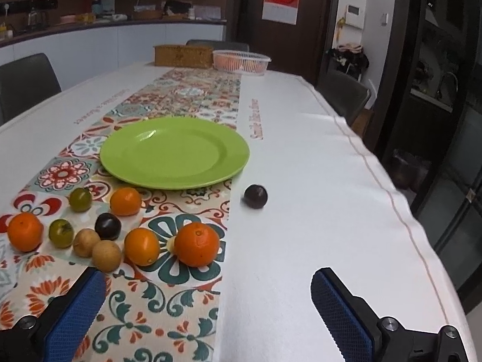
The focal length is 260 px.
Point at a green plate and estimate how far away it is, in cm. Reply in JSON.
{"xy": [171, 152], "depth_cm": 38.1}
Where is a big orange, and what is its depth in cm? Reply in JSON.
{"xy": [197, 241], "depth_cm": 21.1}
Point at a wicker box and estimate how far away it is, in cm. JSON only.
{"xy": [167, 55], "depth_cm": 101.1}
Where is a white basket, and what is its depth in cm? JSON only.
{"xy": [242, 63], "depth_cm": 96.8}
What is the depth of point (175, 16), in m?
1.763
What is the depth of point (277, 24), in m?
1.963
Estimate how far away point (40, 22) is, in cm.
116.0
